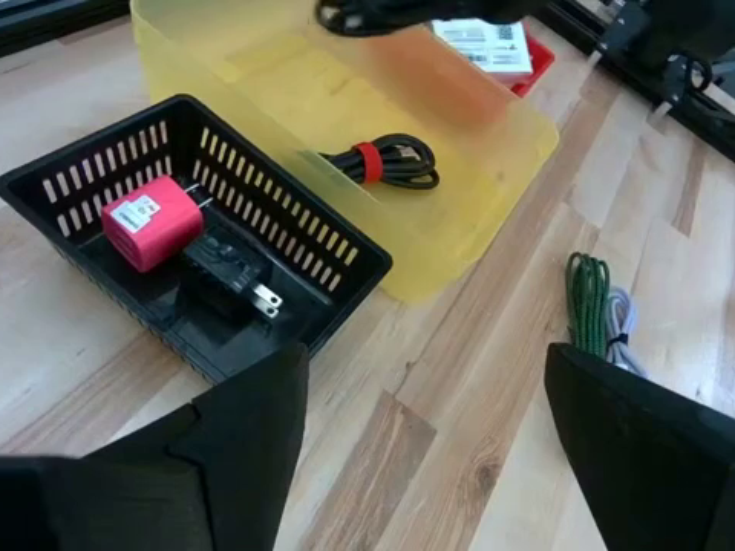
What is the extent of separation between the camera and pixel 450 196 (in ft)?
1.297

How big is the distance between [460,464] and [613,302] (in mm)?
194

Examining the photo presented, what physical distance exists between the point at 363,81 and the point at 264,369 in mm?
390

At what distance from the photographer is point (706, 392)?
1.238 feet

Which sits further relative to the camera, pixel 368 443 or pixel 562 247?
pixel 562 247

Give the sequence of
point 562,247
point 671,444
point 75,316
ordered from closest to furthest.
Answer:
point 671,444 < point 75,316 < point 562,247

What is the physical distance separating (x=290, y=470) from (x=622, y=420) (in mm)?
60

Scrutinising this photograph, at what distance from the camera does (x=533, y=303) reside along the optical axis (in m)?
0.365

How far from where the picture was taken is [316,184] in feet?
0.941

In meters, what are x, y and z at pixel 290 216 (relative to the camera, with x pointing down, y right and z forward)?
(-0.034, -0.044, 0.289)

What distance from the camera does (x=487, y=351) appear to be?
1.077ft

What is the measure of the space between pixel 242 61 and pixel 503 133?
0.215 metres

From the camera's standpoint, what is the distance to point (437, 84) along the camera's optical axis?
1.345ft

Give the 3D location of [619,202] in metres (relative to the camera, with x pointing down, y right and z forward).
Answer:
(-0.071, 0.246, 0.474)

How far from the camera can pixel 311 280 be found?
0.306m

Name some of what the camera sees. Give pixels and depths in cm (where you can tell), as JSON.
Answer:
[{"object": "red tie", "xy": [371, 163]}, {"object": "black plug", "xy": [225, 276], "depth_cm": 25.8}]

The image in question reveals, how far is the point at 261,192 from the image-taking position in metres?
0.290

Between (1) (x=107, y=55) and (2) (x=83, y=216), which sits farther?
(1) (x=107, y=55)
